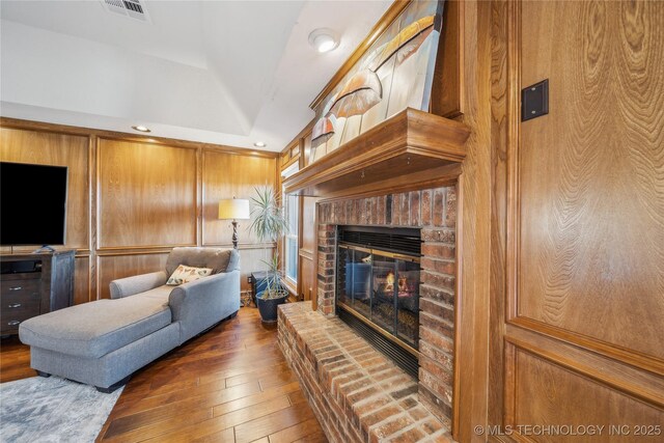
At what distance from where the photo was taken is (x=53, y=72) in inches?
91.3

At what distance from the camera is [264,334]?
8.67ft

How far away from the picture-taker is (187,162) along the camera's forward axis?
352cm

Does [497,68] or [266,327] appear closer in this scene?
[497,68]

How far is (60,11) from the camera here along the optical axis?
6.57 ft

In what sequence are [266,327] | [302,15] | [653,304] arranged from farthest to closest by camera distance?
[266,327], [302,15], [653,304]

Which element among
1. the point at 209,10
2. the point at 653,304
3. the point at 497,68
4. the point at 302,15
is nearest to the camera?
the point at 653,304

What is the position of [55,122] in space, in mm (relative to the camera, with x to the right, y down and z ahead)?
(-3274, -1167, 2832)

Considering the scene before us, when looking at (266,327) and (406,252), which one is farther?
(266,327)

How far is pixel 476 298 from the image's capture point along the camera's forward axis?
91 centimetres

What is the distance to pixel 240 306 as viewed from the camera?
3.46 metres

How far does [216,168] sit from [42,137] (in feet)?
6.24

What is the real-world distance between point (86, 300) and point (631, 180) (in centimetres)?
466

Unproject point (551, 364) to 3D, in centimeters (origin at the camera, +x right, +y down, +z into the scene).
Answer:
(68, 45, 75)

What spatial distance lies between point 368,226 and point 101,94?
316cm

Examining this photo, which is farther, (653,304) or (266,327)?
(266,327)

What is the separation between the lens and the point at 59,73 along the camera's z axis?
7.67ft

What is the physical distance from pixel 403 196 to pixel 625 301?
816mm

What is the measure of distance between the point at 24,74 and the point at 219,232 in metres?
2.44

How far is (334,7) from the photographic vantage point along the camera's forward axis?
125 cm

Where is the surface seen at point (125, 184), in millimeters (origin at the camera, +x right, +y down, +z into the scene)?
(-2777, -501, 3209)

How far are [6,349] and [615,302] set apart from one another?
4.36 m

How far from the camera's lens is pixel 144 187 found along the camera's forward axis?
3.30m
